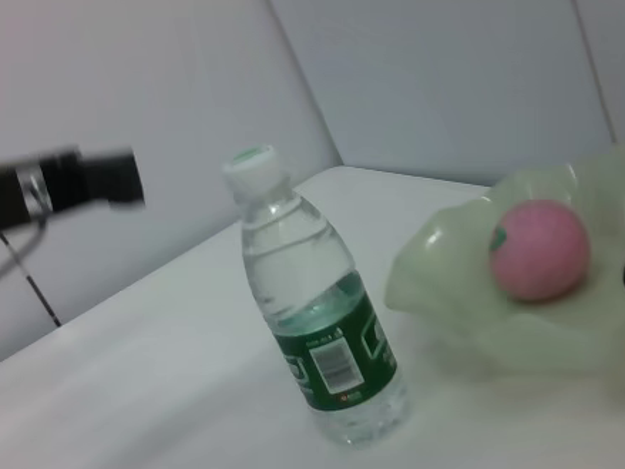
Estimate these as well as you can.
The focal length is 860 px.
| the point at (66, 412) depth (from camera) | 70.3 centimetres |
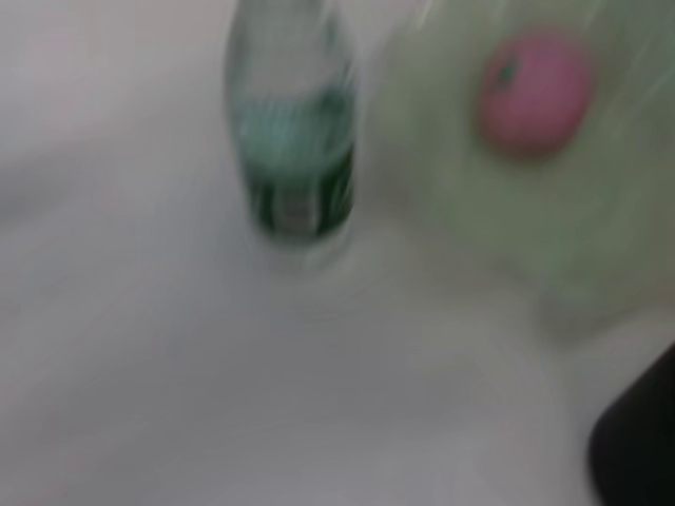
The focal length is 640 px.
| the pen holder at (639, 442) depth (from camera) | 25.6 centimetres |
